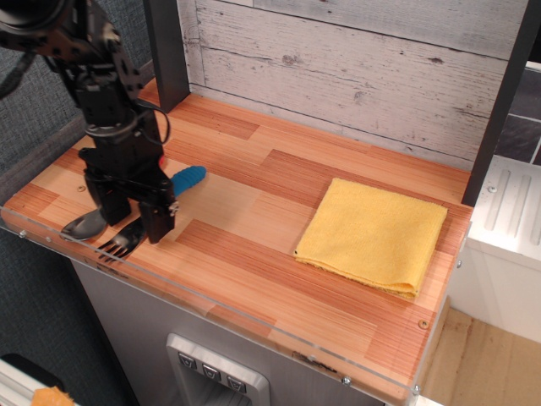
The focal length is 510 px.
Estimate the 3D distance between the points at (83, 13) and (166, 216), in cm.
18.5
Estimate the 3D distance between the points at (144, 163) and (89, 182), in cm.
5.5
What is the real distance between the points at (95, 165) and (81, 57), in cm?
11.7
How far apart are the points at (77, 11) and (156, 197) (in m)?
0.154
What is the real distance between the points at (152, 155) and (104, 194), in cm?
6.3
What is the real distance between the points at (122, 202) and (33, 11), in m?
0.235
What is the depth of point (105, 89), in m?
0.362
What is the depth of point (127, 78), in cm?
36.8
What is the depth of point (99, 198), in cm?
44.7
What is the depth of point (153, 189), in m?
0.416
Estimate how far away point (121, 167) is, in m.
0.403
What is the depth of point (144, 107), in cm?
40.8
